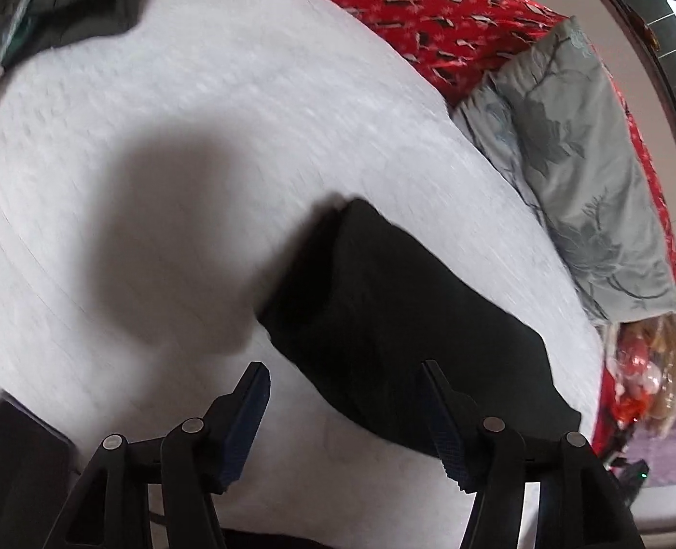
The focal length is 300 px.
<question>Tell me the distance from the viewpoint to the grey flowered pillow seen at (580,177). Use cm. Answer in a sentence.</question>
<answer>It's about 33.7 centimeters away.</answer>
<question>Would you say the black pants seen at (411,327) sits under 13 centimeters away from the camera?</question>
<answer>No.</answer>
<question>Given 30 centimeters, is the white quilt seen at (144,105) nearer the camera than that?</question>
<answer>Yes.</answer>
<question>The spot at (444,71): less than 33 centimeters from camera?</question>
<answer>No.</answer>
